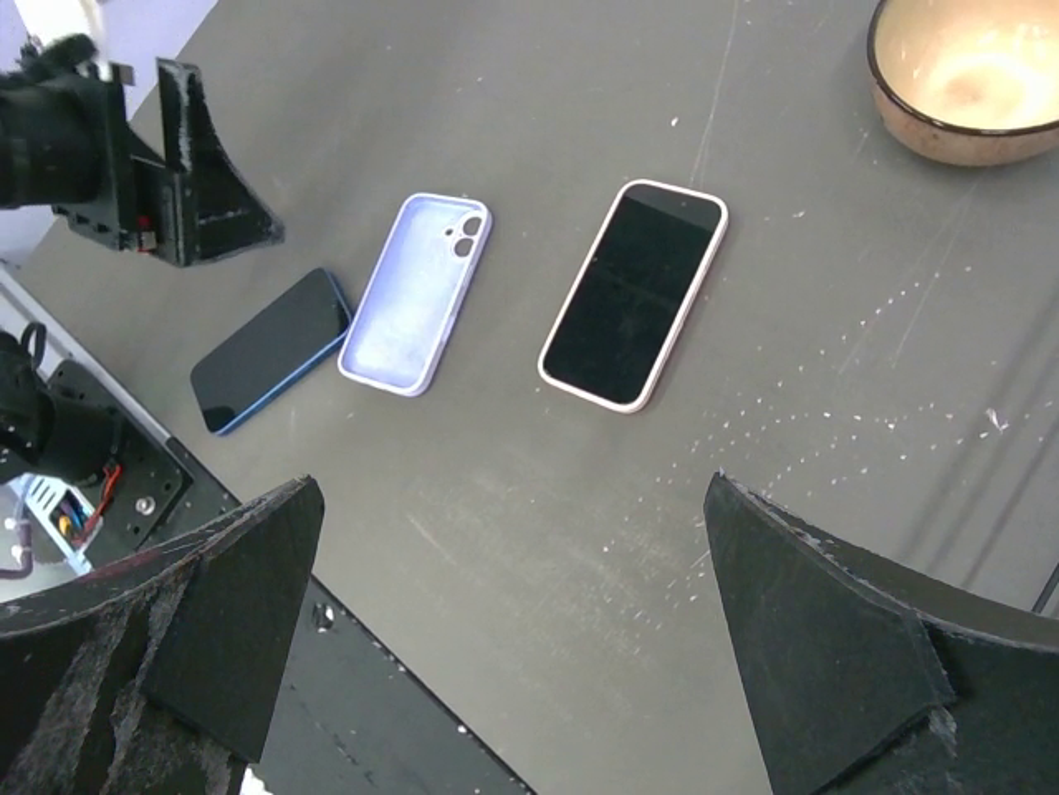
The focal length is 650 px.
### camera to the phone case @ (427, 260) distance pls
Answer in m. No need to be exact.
0.48

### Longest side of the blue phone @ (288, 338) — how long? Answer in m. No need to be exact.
0.15

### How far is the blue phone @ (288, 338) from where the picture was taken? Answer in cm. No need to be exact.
50

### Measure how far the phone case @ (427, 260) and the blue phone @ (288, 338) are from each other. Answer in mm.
125

